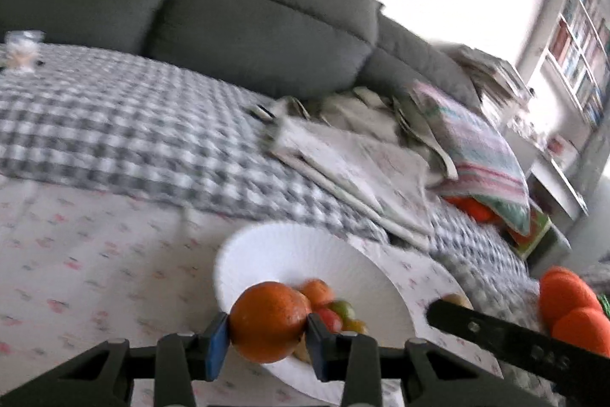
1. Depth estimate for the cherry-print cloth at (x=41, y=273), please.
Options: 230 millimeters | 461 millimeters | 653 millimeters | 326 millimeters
230 millimeters
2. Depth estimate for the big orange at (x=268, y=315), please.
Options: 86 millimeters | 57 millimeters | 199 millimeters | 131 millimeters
131 millimeters
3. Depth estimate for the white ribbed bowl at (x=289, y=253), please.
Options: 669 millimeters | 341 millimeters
341 millimeters
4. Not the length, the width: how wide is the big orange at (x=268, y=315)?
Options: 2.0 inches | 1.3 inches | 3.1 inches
1.3 inches
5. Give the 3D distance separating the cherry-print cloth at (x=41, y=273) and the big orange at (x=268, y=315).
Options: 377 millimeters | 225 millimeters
225 millimeters
